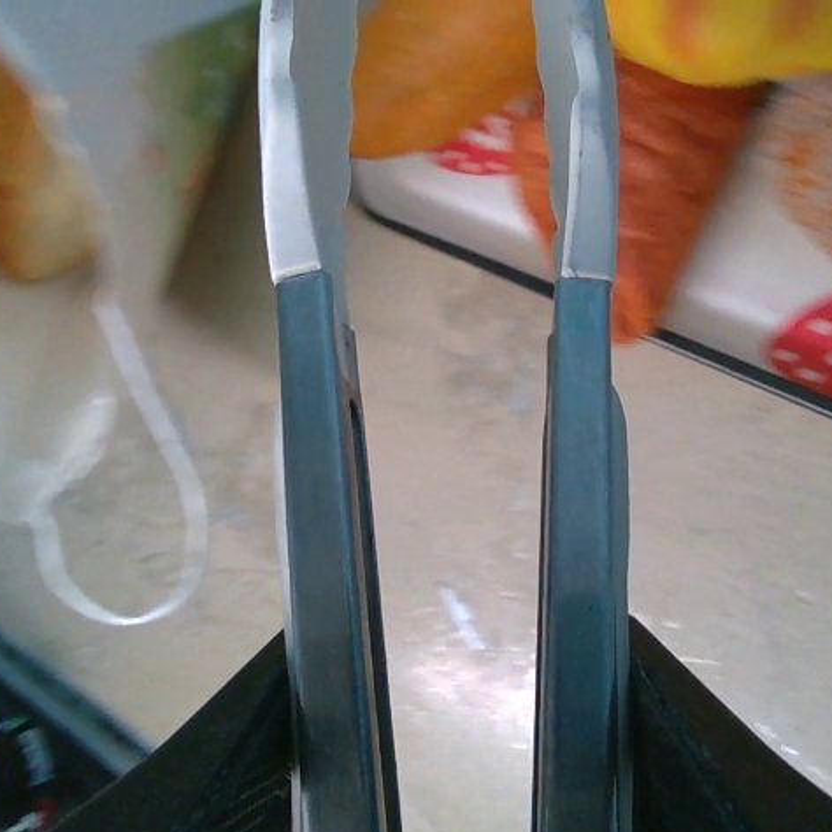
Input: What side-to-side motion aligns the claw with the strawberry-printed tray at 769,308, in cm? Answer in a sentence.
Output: Seen from the wrist camera, the strawberry-printed tray at 769,308 is offset from the fingertips by 11.6 cm right.
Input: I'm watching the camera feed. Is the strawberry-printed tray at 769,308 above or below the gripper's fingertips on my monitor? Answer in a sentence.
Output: In the 2D image, the strawberry-printed tray at 769,308 is above the gripper's fingertips.
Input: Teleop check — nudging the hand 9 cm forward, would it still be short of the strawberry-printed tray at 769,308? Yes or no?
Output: Yes
